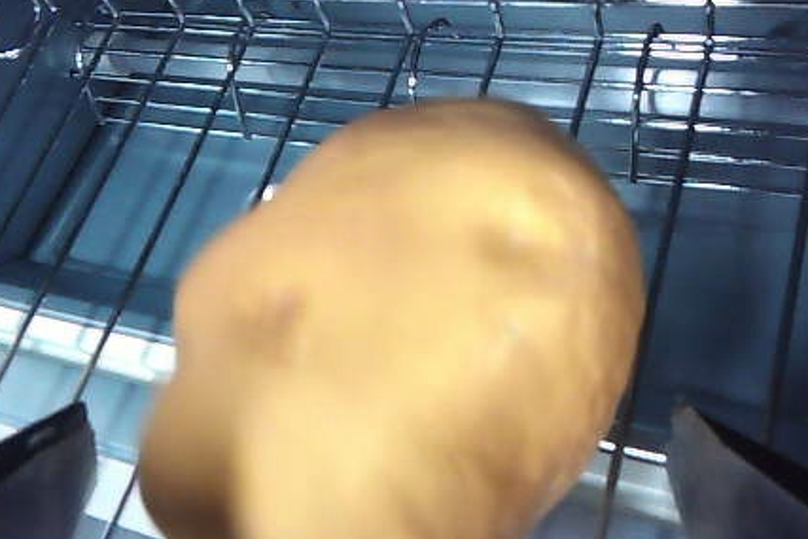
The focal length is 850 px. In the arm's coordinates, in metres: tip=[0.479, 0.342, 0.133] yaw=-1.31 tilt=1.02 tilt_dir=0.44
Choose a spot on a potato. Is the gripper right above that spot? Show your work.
Potato: at (398, 360)
Going straight down, the gripper lands at: (381, 424)
Offset right in the image ~ 0.011 m
Offset up in the image ~ -0.009 m (measured in the arm's xy plane; from this camera angle, the point appears above the landing spot)
Image right, in the arm's axes = (cos(yaw), sin(yaw)) = (cos(-1.31), sin(-1.31)) = (0.258, -0.966)
Image up, in the arm's axes = (-sin(yaw), cos(yaw)) = (0.966, 0.258)
Move = offset right * image right + offset up * image up = 0.011 * (0.258, -0.966) + (-0.009) * (0.966, 0.258) = (-0.006, -0.013) m
Goal = tip + move = (0.479, 0.342) + (-0.006, -0.013) = (0.473, 0.329) m
Distance to move = sqrt((-0.006)**2 + (-0.013)**2) = 0.014 m
Lined up (within 0.02 m)? 0.014 < 0.02, so yes
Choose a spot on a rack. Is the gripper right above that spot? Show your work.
Rack: at (328, 72)
Going straight down, the gripper lands at: (381, 424)
Offset right in the image ~ -0.036 m
Offset up in the image ~ 0.153 m
Image right, in the arm's axes = (cos(yaw), sin(yaw)) = (cos(-1.31), sin(-1.31)) = (0.258, -0.966)
Image up, in the arm's axes = (-sin(yaw), cos(yaw)) = (0.966, 0.258)
Move = offset right * image right + offset up * image up = -0.036 * (0.258, -0.966) + 0.153 * (0.966, 0.258) = (0.139, 0.074) m
Goal = tip + move = (0.479, 0.342) + (0.139, 0.074) = (0.618, 0.416) m
Distance to move = sqrt(0.139**2 + 0.074**2) = 0.157 m
Lined up (within 0.02 m)? 0.157 >= 0.02, so no
